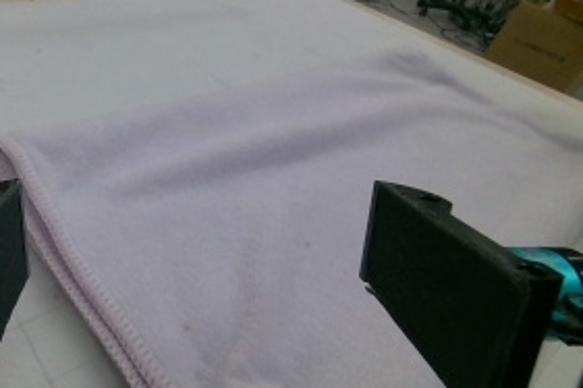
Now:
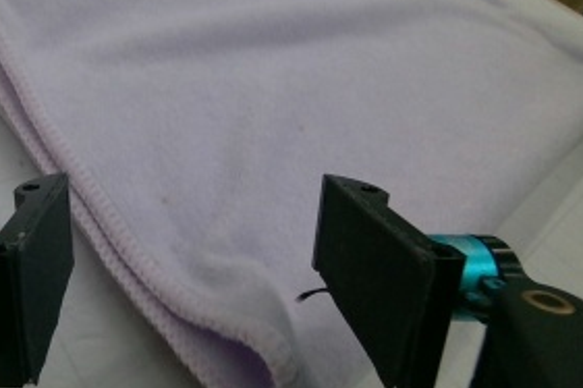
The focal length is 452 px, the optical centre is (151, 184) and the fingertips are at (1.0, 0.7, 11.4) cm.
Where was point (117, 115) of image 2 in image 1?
[140, 246]
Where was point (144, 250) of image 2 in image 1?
[171, 379]
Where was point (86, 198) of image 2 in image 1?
[116, 330]
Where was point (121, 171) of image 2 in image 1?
[146, 302]
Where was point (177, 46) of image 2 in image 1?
[189, 176]
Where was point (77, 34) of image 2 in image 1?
[101, 173]
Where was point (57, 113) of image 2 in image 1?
[86, 250]
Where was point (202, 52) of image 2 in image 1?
[213, 179]
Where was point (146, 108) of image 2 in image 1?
[164, 238]
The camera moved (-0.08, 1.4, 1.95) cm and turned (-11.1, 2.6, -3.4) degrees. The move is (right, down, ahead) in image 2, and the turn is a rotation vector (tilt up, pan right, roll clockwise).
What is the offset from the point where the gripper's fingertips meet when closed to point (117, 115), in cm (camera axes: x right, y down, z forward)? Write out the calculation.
Match in image 1: (140, 246)
Lens distortion: small
With the camera's turn undone = (140, 246) rotated by (11.1, -2.6, 3.4) degrees = (119, 157)
Parallax in y = 157 - 115 = 42 px
Pixels from centre = 157 - 184 = -27 px
Depth = (focal length · move down - pixels from centre · move ahead) / parallax = (452 · 1.4 - (-27) · 1.95) / 42 = (632.8 - (-52.65)) / 42 = 685.45 / 42 = 16.3 cm
Right of the camera = (x - centre x) · depth / focal length = (117 - 151) · 16.3 / 452 = -1.2 cm
Down from the camera = (y - centre y) · depth / focal length = (115 - 184) · 16.3 / 452 = -2.5 cm
Offset = (right, down, depth) - fingertips = (-1.2, -2.5, 16.3) - (1.0, 0.7, 11.4) = (-2.2, -3.2, 4.9) cm
Between the fingers? no
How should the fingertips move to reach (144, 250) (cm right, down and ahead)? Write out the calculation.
Match in image 1: (171, 379)
Lens distortion: small, but there's too little parallax to triangulate reliably
Depth ≈ 10.8 cm
Right of the camera = (x - centre x) · depth / focal length = (144 - 151) · 10.8 / 452 = -0.2 cm
Down from the camera = (y - centre y) · depth / focal length = (250 - 184) · 10.8 / 452 = 1.6 cm
Offset = (right, down, depth) - fingertips = (-0.2, 1.6, 10.8) - (1.0, 0.7, 11.4) = (-1.2, 0.9, -0.6) cm
Between the fingers? yes
